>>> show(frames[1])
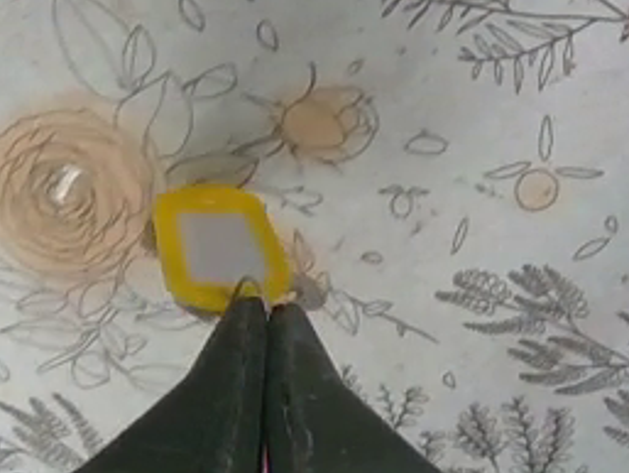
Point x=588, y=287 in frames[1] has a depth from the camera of 21.2 cm.
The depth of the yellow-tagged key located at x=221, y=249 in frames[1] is 20.1 cm.
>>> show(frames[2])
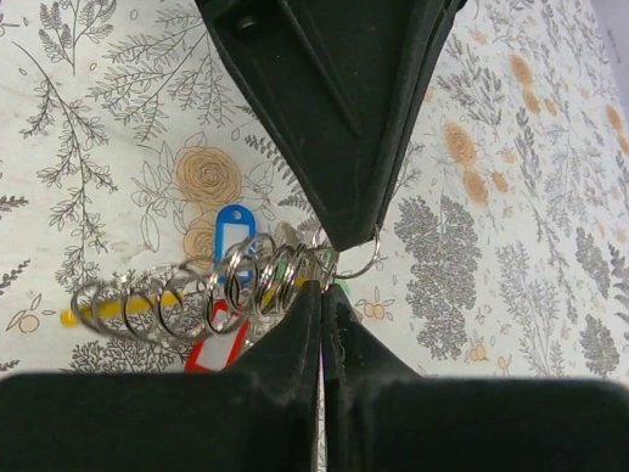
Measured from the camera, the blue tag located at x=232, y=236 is 26.4 cm away.
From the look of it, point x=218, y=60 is 30.0 cm from the camera.
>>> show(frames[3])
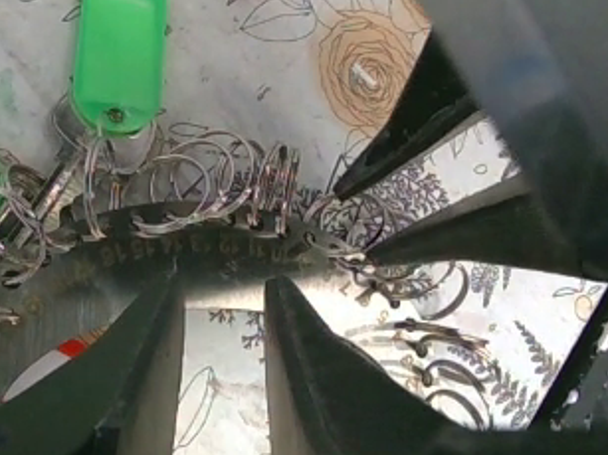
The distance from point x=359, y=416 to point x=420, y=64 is 8.0 cm.
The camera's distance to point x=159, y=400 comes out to 10.6 cm.
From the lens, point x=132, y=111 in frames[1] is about 19.2 cm away.
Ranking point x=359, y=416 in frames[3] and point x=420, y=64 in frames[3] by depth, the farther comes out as point x=420, y=64 in frames[3].
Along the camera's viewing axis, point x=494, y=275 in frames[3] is 24.2 cm out.
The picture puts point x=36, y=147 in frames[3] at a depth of 17.6 cm.
